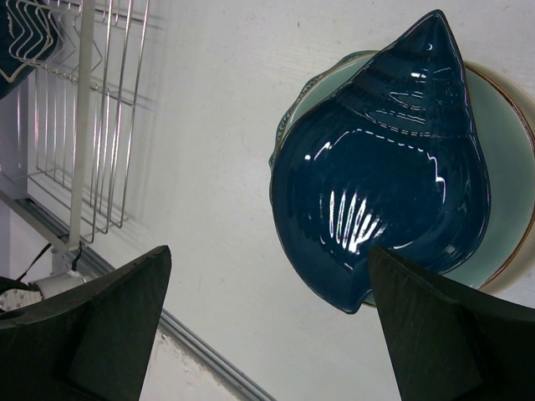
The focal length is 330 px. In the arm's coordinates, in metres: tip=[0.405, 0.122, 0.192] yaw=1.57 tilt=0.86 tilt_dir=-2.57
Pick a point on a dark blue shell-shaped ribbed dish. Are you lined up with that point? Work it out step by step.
Dark blue shell-shaped ribbed dish: pixel (379, 166)
Where the gripper would land, going straight down: (353, 211)
Error right in the picture: about 0.018 m
Error up in the picture: about 0.035 m
Picture right, in the arm's axes = (cos(yaw), sin(yaw)) = (cos(1.57), sin(1.57)) = (0.001, 1.000)
Picture up, in the arm's axes = (-sin(yaw), cos(yaw)) = (-1.000, 0.001)
Move = error right * picture right + error up * picture up = 0.018 * (0.001, 1.000) + 0.035 * (-1.000, 0.001) = (-0.035, 0.018) m
New position = tip + move = (0.405, 0.122) + (-0.035, 0.018) = (0.370, 0.140) m
Length of the move = sqrt((-0.035)^2 + 0.018^2) = 0.039 m
Lined up (within 0.02 m)? 0.039 >= 0.02, so no
